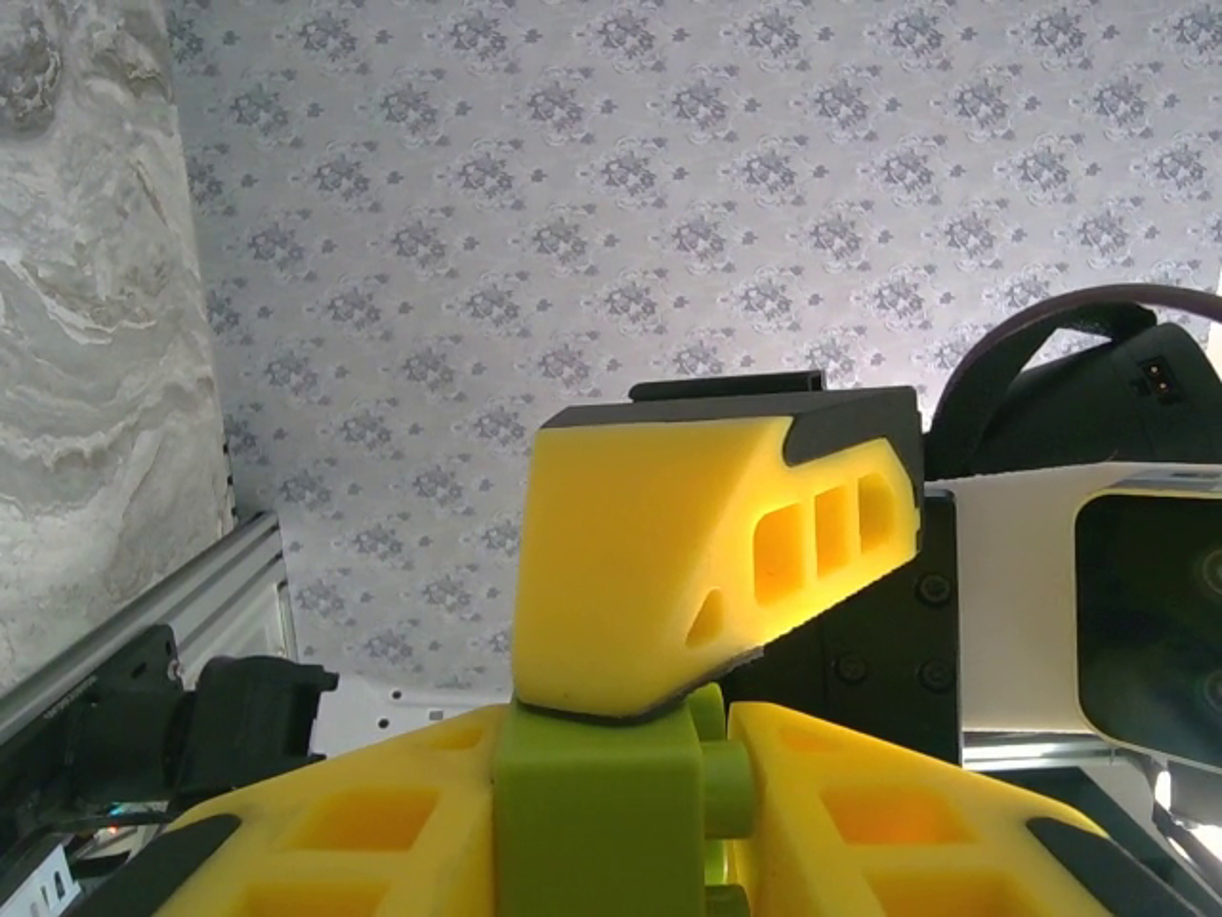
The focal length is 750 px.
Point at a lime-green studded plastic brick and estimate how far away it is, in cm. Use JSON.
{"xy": [617, 816], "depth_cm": 6.7}
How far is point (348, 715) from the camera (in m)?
0.427
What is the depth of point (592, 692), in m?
0.075
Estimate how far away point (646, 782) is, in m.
0.067
